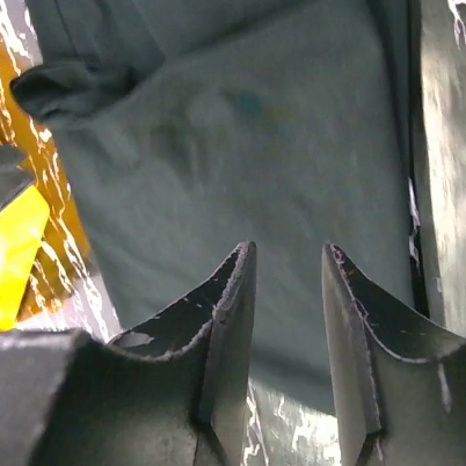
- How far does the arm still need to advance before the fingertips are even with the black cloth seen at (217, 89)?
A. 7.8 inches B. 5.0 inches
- B. 5.0 inches
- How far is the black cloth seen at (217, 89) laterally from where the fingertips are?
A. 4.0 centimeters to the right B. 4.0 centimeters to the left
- B. 4.0 centimeters to the left
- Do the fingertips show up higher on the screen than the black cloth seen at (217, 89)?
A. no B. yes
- A. no
